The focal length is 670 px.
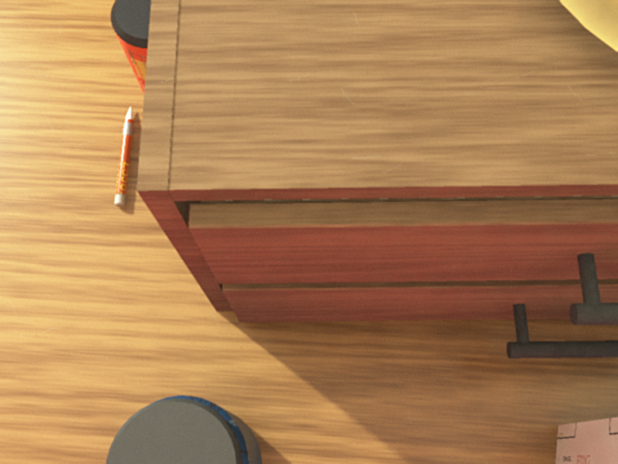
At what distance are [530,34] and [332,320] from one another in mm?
257

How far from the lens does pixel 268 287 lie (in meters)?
0.404

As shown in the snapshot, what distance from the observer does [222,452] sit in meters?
0.362

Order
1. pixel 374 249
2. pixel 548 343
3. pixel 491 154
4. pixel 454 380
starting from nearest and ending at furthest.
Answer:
pixel 491 154
pixel 374 249
pixel 548 343
pixel 454 380

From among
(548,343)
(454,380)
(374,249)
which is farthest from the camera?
(454,380)

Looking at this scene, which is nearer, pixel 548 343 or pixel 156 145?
pixel 156 145

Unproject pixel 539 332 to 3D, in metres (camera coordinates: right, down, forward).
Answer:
(0.174, 0.076, 0.508)

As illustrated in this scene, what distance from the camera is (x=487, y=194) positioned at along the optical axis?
293 mm

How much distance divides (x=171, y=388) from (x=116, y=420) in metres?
0.045

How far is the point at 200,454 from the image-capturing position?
0.362m

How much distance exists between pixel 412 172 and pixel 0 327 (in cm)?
37.3

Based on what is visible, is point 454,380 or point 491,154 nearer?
point 491,154

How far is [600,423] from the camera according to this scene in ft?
1.358

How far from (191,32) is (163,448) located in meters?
0.217

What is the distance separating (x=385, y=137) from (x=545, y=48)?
0.282ft

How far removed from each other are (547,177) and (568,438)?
0.835ft

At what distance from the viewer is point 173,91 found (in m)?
0.298

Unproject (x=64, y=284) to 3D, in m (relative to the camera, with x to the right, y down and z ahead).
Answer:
(-0.190, 0.041, 0.522)

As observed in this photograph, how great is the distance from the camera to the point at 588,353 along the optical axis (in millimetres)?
435

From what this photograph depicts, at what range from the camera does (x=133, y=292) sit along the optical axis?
520 mm

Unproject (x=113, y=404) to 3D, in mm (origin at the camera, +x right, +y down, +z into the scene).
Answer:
(-143, 126, 493)

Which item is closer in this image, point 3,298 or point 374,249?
point 374,249

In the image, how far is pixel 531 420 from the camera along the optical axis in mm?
488
